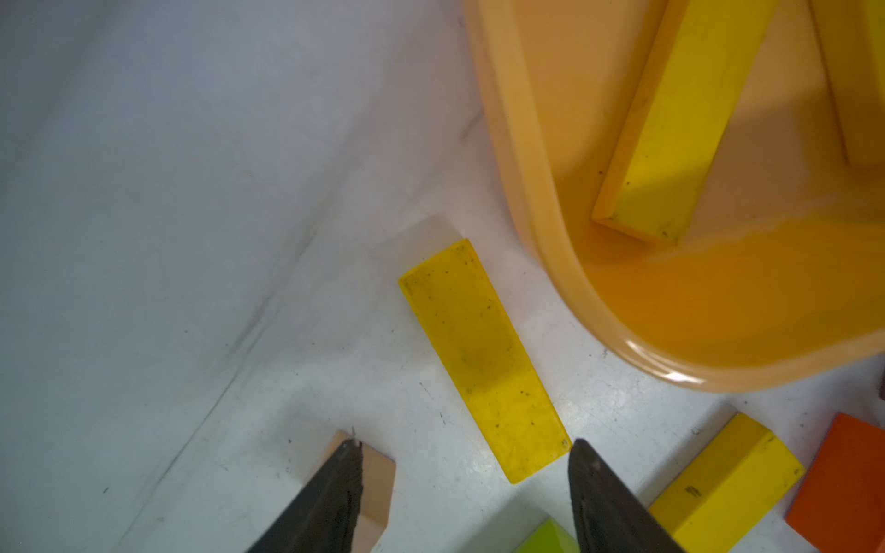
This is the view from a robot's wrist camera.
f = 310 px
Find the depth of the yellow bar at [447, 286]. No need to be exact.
11 cm
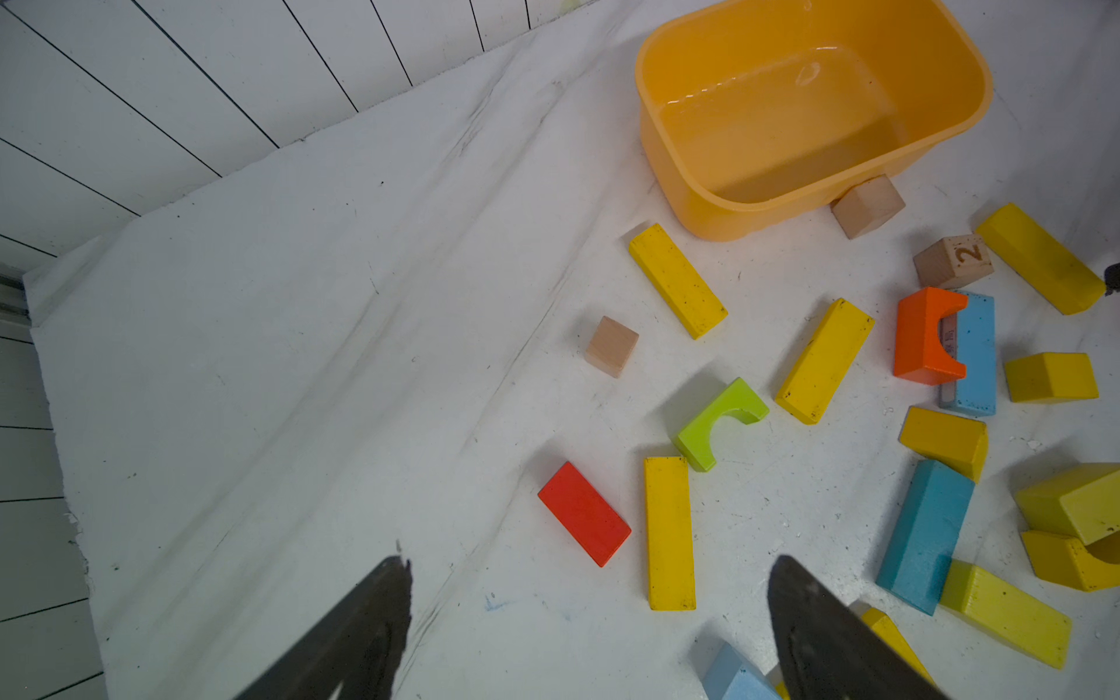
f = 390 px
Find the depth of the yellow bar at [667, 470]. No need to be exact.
27 cm
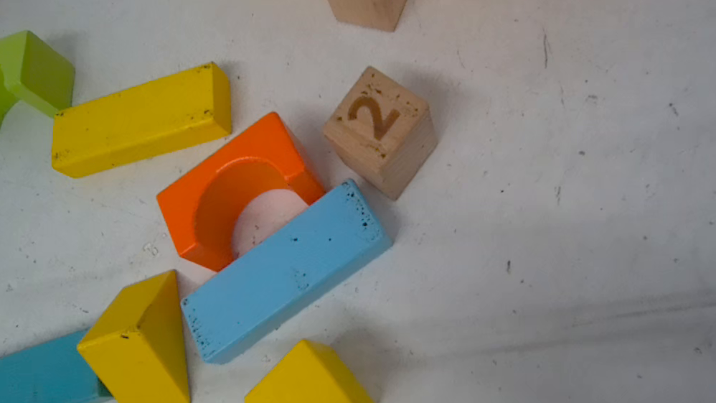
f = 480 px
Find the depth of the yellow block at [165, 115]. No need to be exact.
22 cm
